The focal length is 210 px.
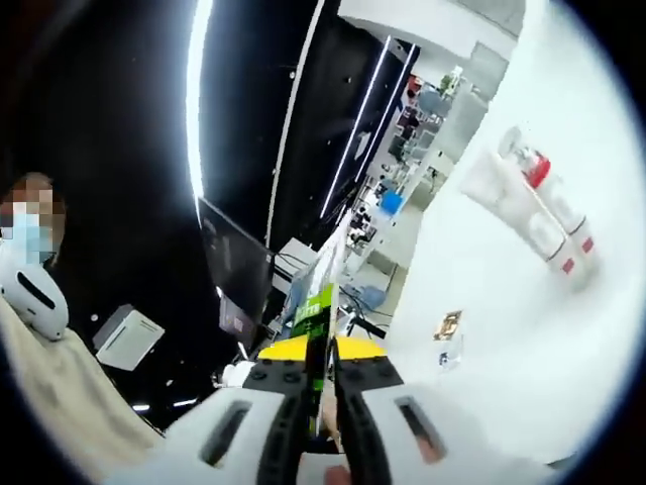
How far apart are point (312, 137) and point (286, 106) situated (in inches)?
42.32

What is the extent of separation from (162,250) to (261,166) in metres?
1.796

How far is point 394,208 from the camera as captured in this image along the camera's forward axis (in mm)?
2859

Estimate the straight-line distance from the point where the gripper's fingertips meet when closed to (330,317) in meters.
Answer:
0.026

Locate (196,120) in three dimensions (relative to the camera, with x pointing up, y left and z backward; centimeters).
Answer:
(103.9, 107.0, -137.1)

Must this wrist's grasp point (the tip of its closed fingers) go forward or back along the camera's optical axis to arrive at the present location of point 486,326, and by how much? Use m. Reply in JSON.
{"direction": "forward", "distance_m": 0.110}

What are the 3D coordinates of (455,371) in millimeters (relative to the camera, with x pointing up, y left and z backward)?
(-205, -213, -239)

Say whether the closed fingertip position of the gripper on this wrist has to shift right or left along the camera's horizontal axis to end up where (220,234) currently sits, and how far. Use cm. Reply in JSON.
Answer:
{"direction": "left", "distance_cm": 35.7}

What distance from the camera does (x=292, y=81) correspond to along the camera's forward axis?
84.95 inches

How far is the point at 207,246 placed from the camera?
810mm

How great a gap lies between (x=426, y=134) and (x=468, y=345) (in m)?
3.828

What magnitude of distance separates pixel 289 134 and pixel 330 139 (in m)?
1.302

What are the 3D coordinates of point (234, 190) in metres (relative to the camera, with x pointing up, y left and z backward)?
(0.714, 1.200, -2.720)

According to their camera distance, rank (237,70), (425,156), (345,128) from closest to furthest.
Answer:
1. (237,70)
2. (425,156)
3. (345,128)

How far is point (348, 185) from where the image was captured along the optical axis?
18.836 ft

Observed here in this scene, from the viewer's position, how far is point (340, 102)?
3.350 metres

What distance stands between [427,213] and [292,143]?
107.57 inches

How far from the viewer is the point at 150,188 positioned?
5.102 feet

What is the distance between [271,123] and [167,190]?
1.559m

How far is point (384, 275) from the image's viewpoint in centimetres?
380.5

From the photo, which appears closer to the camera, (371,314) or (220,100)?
(220,100)

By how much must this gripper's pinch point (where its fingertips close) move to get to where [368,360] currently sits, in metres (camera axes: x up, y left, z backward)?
(0.005, -0.009, 0.048)

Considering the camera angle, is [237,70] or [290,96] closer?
[237,70]

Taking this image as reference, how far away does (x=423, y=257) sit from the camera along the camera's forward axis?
75.2 centimetres

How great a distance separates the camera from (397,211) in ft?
8.857

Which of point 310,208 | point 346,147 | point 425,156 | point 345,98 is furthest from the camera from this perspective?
point 310,208
